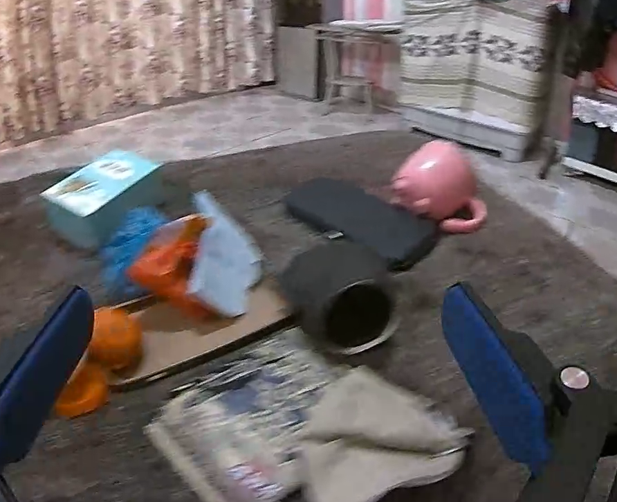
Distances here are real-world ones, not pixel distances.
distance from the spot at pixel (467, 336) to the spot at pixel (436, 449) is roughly 137 millimetres
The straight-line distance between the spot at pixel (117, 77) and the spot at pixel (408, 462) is 2615 millimetres.
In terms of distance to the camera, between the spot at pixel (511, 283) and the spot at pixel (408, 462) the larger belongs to the spot at pixel (511, 283).
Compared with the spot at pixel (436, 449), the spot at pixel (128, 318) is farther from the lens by 71 millimetres.
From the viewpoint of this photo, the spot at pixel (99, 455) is 210 millimetres away.
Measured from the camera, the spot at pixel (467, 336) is 103 millimetres away.
